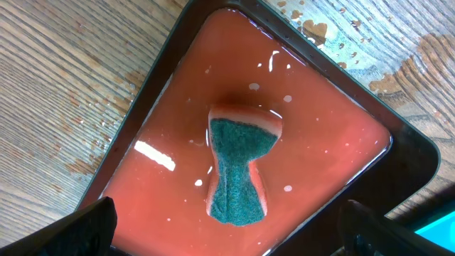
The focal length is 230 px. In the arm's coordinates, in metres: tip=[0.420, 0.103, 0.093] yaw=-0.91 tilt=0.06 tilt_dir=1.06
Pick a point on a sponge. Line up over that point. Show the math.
Sponge: at (245, 128)
Spot straight below the gripper: (229, 139)
Offset right in the image ≈ 0.011 m
Offset up in the image ≈ 0.009 m
Image right, in the arm's axes = (cos(yaw), sin(yaw)) = (cos(-0.91), sin(-0.91)) = (0.614, -0.790)
Image up, in the arm's axes = (-sin(yaw), cos(yaw)) = (0.790, 0.614)
Move = offset right × image right + offset up × image up = 0.011 × (0.614, -0.790) + 0.009 × (0.790, 0.614) = (0.014, -0.003) m
Goal = tip + move = (0.420, 0.103) + (0.014, -0.003) = (0.434, 0.100) m
Length of the move = √(0.014² + (-0.003)²) = 0.014 m
Already lined up (within 0.02 m)? 0.014 < 0.02, so yes
